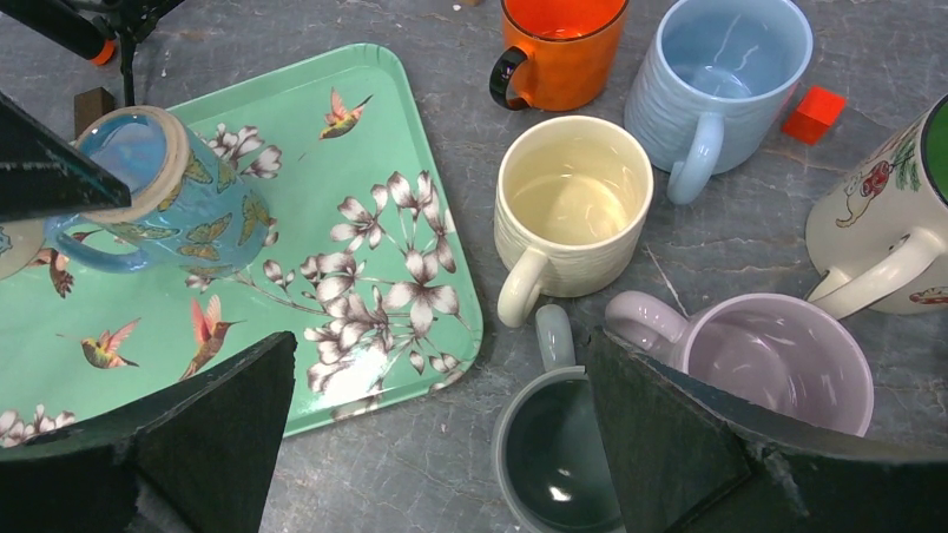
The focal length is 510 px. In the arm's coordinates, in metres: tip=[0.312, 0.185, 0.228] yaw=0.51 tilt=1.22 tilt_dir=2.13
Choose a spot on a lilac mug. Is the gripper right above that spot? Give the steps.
Lilac mug: at (762, 344)
Going straight down, the gripper lands at: (486, 410)
Offset right in the picture ≈ 0.184 m
Offset up in the picture ≈ 0.038 m
Picture right, in the arm's axes = (cos(yaw), sin(yaw)) = (cos(0.51), sin(0.51)) = (0.873, 0.488)
Picture up, in the arm's axes = (-sin(yaw), cos(yaw)) = (-0.488, 0.873)
Move = offset right × picture right + offset up × picture up = 0.184 × (0.873, 0.488) + 0.038 × (-0.488, 0.873) = (0.142, 0.123) m
Target = tip + move = (0.312, 0.185) + (0.142, 0.123) = (0.454, 0.308) m
Distance to move = √(0.142² + 0.123²) = 0.188 m
Lined up (within 0.02 m)? 0.188 ≥ 0.02, so no
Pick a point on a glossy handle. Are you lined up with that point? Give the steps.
Glossy handle: at (692, 170)
Going straight down, the gripper lands at: (486, 410)
Offset right in the picture ≈ 0.136 m
Offset up in the picture ≈ 0.137 m
Picture right, in the arm's axes = (cos(yaw), sin(yaw)) = (cos(0.51), sin(0.51)) = (0.873, 0.488)
Picture up, in the arm's axes = (-sin(yaw), cos(yaw)) = (-0.488, 0.873)
Move = offset right × picture right + offset up × picture up = 0.136 × (0.873, 0.488) + 0.137 × (-0.488, 0.873) = (0.052, 0.186) m
Target = tip + move = (0.312, 0.185) + (0.052, 0.186) = (0.364, 0.371) m
Distance to move = √(0.052² + 0.186²) = 0.193 m
Lined up (within 0.02 m)? 0.193 ≥ 0.02, so no
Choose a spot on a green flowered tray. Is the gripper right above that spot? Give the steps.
Green flowered tray: at (355, 280)
Going straight down, the gripper lands at: (486, 410)
Offset right in the picture ≈ -0.097 m
Offset up in the picture ≈ 0.098 m
Picture right, in the arm's axes = (cos(yaw), sin(yaw)) = (cos(0.51), sin(0.51)) = (0.873, 0.488)
Picture up, in the arm's axes = (-sin(yaw), cos(yaw)) = (-0.488, 0.873)
Move = offset right × picture right + offset up × picture up = -0.097 × (0.873, 0.488) + 0.098 × (-0.488, 0.873) = (-0.133, 0.038) m
Target = tip + move = (0.312, 0.185) + (-0.133, 0.038) = (0.179, 0.223) m
Distance to move = √((-0.133)² + 0.038²) = 0.138 m
Lined up (within 0.02 m)? 0.138 ≥ 0.02, so no
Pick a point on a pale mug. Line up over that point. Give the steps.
Pale mug: at (876, 224)
Going straight down, the gripper lands at: (486, 410)
Offset right in the picture ≈ 0.227 m
Offset up in the picture ≈ 0.092 m
Picture right, in the arm's axes = (cos(yaw), sin(yaw)) = (cos(0.51), sin(0.51)) = (0.873, 0.488)
Picture up, in the arm's axes = (-sin(yaw), cos(yaw)) = (-0.488, 0.873)
Move = offset right × picture right + offset up × picture up = 0.227 × (0.873, 0.488) + 0.092 × (-0.488, 0.873) = (0.153, 0.191) m
Target = tip + move = (0.312, 0.185) + (0.153, 0.191) = (0.465, 0.376) m
Distance to move = √(0.153² + 0.191²) = 0.245 m
Already lined up (within 0.02 m)? 0.245 ≥ 0.02, so no
